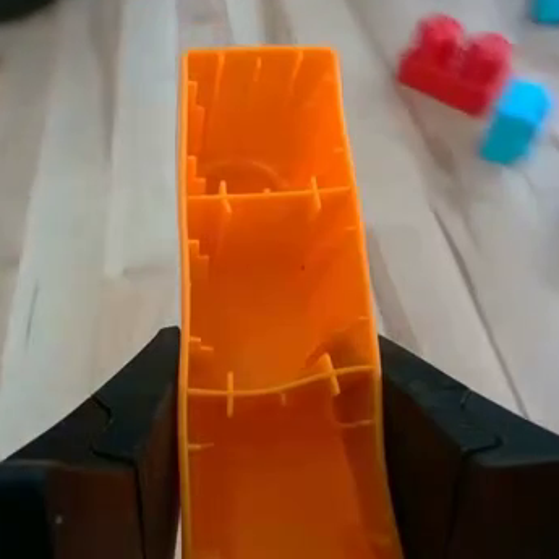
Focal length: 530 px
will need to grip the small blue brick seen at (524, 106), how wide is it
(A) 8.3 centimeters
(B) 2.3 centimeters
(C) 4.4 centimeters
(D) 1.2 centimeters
B

